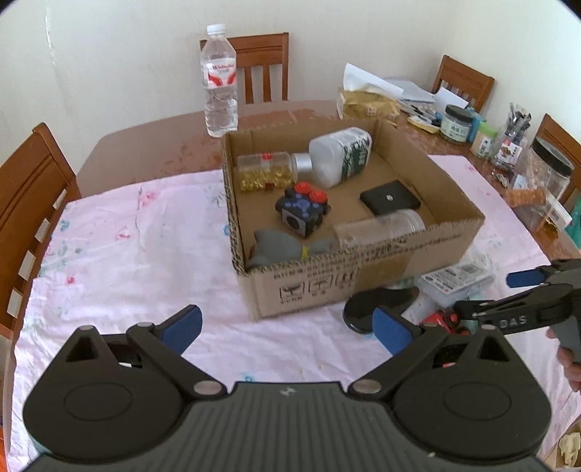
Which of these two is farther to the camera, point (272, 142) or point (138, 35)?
point (138, 35)

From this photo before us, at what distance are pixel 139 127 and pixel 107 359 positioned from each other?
2.177ft

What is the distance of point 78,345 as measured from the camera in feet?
0.224

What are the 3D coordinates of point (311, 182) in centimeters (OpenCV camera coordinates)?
(3.2, -8.2, 35.8)

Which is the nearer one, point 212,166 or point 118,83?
point 212,166

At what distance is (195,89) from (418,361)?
4.392ft

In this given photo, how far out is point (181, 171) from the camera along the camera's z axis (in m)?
0.411

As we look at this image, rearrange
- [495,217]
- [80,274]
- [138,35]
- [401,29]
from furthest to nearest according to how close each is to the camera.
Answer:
1. [401,29]
2. [138,35]
3. [495,217]
4. [80,274]

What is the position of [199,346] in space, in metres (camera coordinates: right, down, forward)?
(-0.080, 0.093, 0.224)

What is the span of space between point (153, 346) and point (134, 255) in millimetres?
254

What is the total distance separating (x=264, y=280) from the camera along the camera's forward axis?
0.639 feet

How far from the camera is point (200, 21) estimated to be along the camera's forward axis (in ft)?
2.718

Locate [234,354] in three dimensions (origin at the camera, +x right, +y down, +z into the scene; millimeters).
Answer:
(-47, 98, 222)

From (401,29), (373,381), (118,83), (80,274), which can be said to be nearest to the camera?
(373,381)

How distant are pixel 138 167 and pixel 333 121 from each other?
13.71 inches

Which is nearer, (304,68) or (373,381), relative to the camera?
(373,381)

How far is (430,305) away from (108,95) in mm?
1436

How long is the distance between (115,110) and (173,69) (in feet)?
1.150

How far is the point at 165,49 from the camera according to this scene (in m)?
0.878

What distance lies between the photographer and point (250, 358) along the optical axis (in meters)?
0.220

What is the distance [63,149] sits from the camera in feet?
3.343

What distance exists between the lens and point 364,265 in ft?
0.715

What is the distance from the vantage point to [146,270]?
0.273 metres
